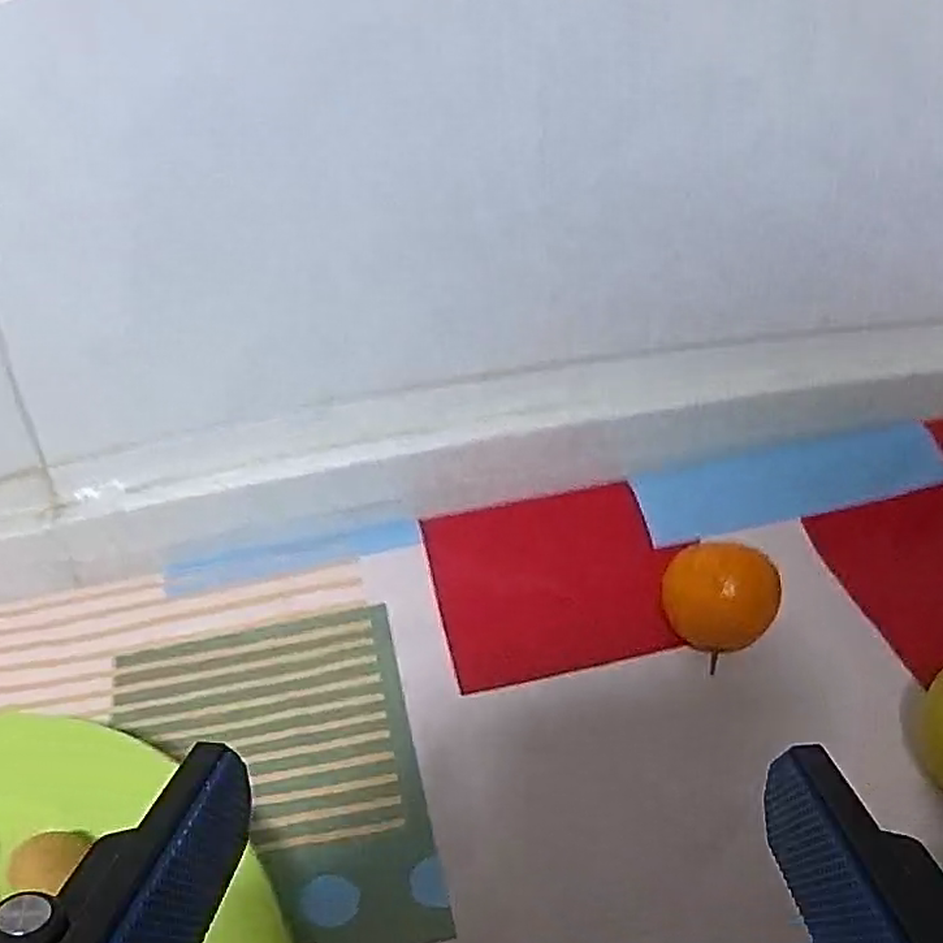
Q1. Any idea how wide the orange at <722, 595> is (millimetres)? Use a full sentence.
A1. Width-wise, the orange at <722, 595> comes in at 40 millimeters.

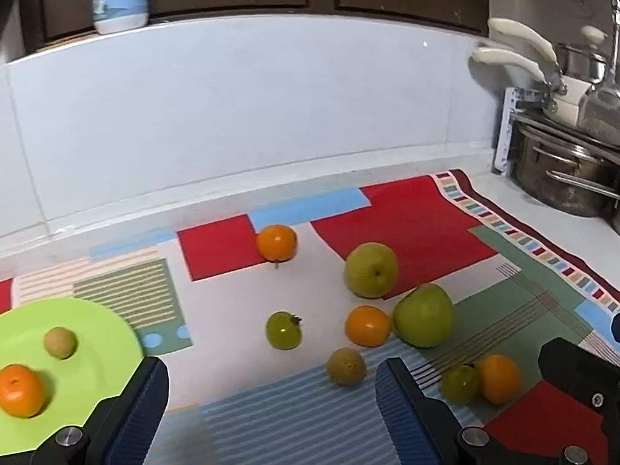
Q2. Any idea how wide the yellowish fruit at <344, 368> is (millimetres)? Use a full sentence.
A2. Width-wise, the yellowish fruit at <344, 368> comes in at 27 millimeters.

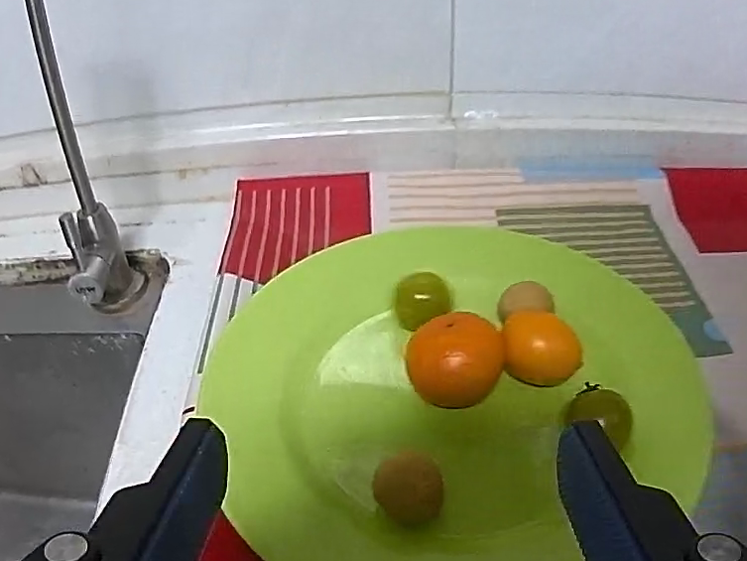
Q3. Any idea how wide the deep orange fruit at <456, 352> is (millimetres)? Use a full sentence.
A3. Width-wise, the deep orange fruit at <456, 352> comes in at 42 millimeters.

